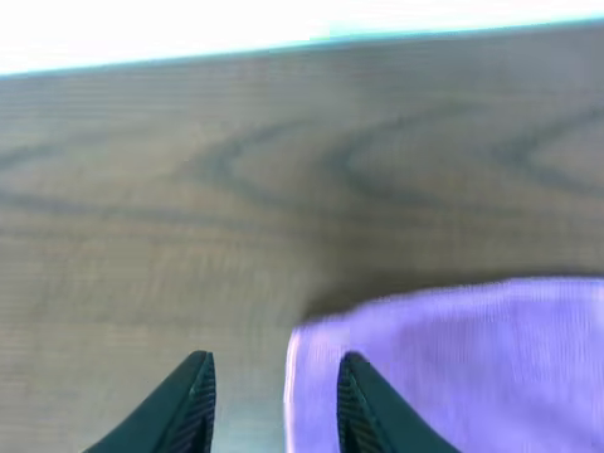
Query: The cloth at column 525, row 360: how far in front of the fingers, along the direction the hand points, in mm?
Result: 97 mm
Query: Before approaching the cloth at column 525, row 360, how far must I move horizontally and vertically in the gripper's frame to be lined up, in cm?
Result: right 13.9 cm, down 9.1 cm
